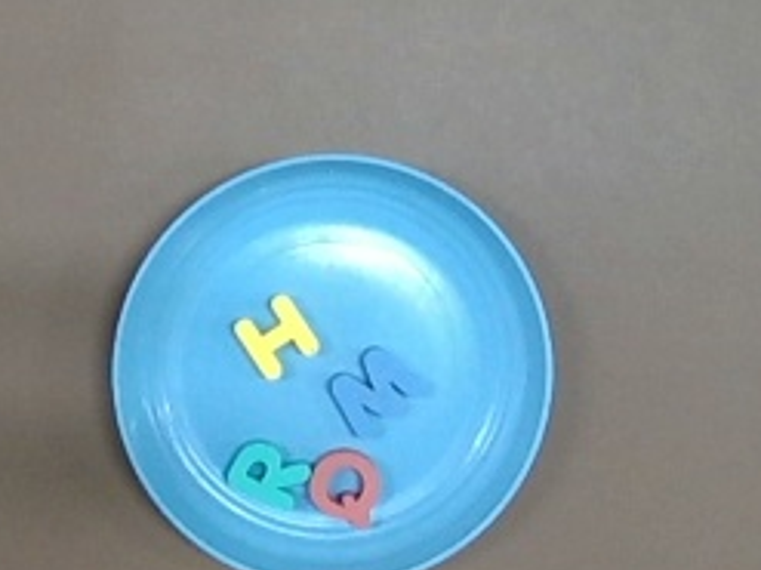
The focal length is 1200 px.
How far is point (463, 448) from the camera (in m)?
0.552
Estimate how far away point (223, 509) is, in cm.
54.7
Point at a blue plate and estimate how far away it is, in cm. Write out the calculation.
Location: (334, 365)
Opposite edges: (115, 371), (553, 371)
Apparent size = 553 - 115 = 438 px
True size ≈ 19.7 cm
Depth = focal length * true size / apparent size = 1200 * 19.7 / 438 = 54.0 cm
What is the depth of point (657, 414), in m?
0.563
